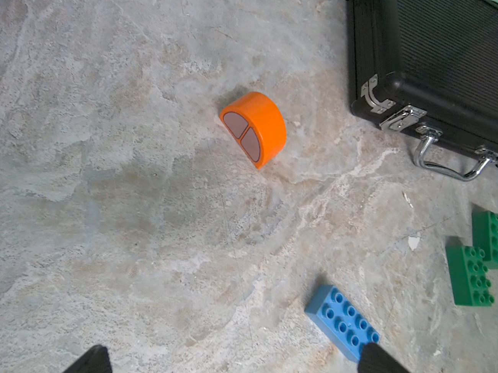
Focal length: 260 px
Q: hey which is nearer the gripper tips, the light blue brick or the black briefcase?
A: the light blue brick
